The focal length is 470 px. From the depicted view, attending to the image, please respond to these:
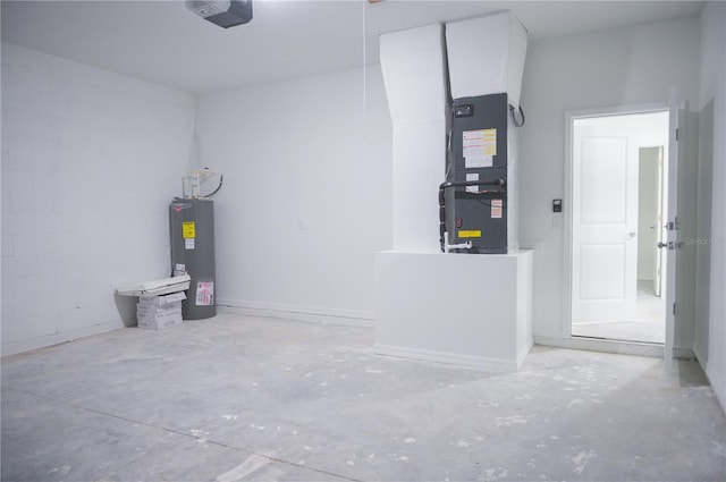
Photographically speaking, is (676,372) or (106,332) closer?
(676,372)

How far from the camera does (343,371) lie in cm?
368

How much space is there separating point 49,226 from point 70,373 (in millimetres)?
1687

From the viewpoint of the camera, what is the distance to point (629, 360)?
388cm

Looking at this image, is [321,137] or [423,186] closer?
[423,186]

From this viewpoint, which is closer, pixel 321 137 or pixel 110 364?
pixel 110 364

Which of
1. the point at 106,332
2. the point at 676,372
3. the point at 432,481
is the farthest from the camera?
the point at 106,332

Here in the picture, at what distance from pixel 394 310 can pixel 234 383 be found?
1.44 m

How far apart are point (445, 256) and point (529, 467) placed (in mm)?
1850

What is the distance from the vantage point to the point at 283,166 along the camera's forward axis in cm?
567

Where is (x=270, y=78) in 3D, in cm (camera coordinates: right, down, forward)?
(-110, -193, 555)

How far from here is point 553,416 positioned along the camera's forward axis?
9.21 feet

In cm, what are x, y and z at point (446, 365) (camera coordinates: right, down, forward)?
(67, 101, 377)

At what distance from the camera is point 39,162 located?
455cm

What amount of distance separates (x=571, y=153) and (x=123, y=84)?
4.86 meters

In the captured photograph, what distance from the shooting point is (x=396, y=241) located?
14.0 feet

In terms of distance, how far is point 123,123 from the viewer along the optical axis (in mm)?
5328

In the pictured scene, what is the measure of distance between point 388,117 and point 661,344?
335cm

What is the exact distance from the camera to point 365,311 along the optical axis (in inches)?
205

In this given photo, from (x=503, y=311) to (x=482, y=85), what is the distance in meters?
1.81

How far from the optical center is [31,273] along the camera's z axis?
4.47 metres

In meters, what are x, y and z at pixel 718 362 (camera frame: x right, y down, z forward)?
(2.32, 0.79, 3.05)

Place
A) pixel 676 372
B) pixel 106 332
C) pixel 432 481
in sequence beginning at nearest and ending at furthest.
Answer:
pixel 432 481
pixel 676 372
pixel 106 332
